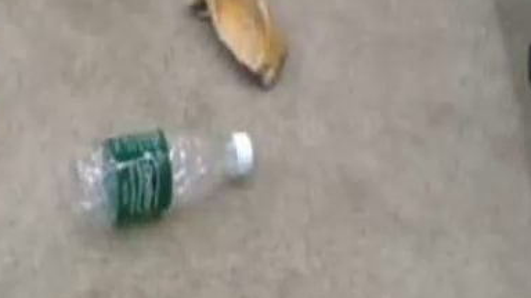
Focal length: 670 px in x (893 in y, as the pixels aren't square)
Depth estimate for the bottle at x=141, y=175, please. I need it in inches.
24.5 inches

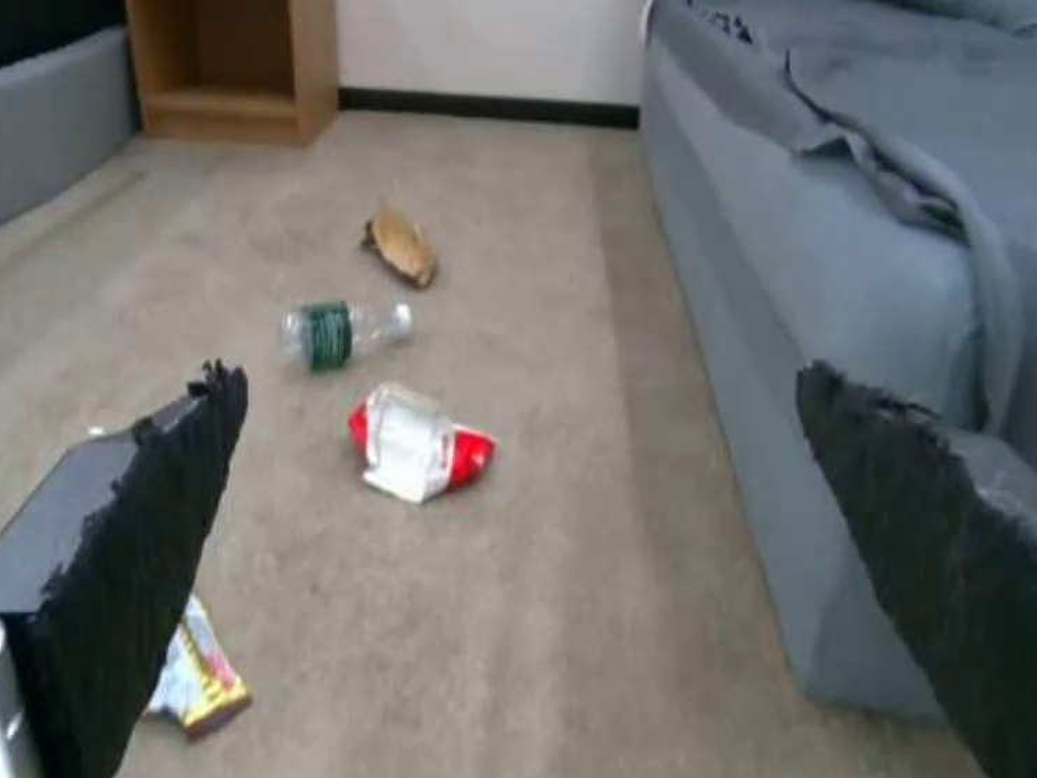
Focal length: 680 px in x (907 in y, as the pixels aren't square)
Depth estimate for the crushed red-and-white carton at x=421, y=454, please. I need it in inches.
28.4 inches

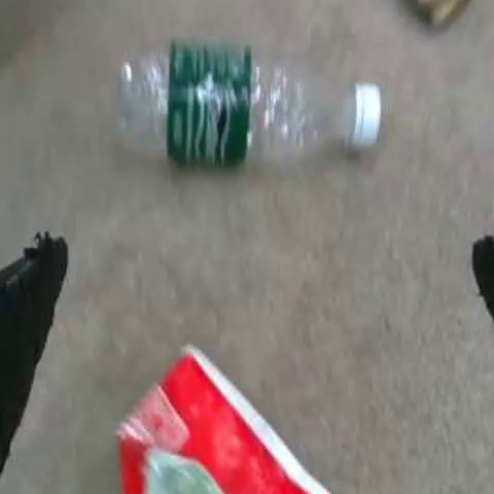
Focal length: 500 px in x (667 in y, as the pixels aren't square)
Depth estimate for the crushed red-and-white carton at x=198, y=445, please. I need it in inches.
9.8 inches

